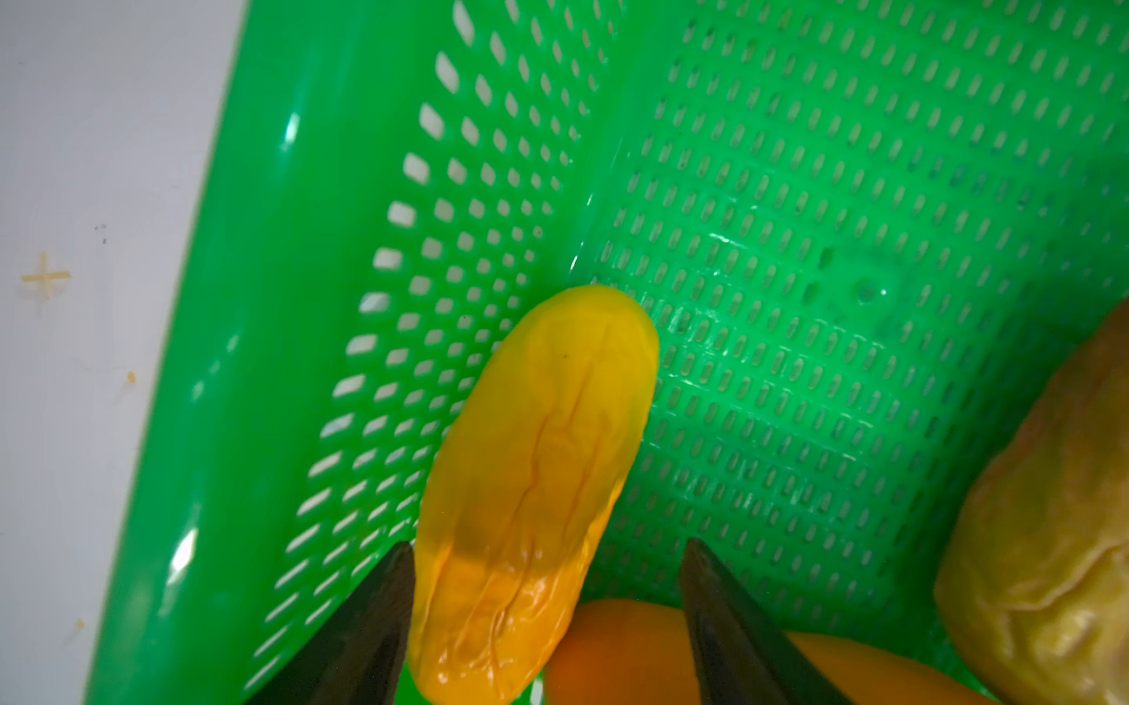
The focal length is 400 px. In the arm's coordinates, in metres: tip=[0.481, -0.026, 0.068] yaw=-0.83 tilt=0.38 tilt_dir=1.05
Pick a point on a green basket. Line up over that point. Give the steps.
Green basket: pixel (841, 180)
Spot straight below the gripper: (554, 557)
Error right in the picture ≈ 0.090 m
Error up in the picture ≈ 0.095 m
Picture right, in the arm's axes = (cos(yaw), sin(yaw)) = (cos(-0.83), sin(-0.83)) = (0.675, -0.738)
Picture up, in the arm's axes = (-sin(yaw), cos(yaw)) = (0.738, 0.675)
Move = error right * picture right + error up * picture up = 0.090 * (0.675, -0.738) + 0.095 * (0.738, 0.675) = (0.131, -0.002) m
New position = tip + move = (0.481, -0.026) + (0.131, -0.002) = (0.612, -0.028) m
Distance to move = sqrt(0.131^2 + (-0.002)^2) = 0.131 m
Lined up already (within 0.02 m)? 0.131 >= 0.02, so no
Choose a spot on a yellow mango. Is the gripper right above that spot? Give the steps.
Yellow mango: pixel (535, 459)
Spot straight below the gripper: (554, 557)
Error right in the picture ≈ -0.005 m
Error up in the picture ≈ 0.023 m
Picture right, in the arm's axes = (cos(yaw), sin(yaw)) = (cos(-0.83), sin(-0.83)) = (0.675, -0.738)
Picture up, in the arm's axes = (-sin(yaw), cos(yaw)) = (0.738, 0.675)
Move = error right * picture right + error up * picture up = -0.005 * (0.675, -0.738) + 0.023 * (0.738, 0.675) = (0.014, 0.019) m
New position = tip + move = (0.481, -0.026) + (0.014, 0.019) = (0.495, -0.007) m
Distance to move = sqrt(0.014^2 + 0.019^2) = 0.024 m
Lined up (within 0.02 m)? 0.024 >= 0.02, so no
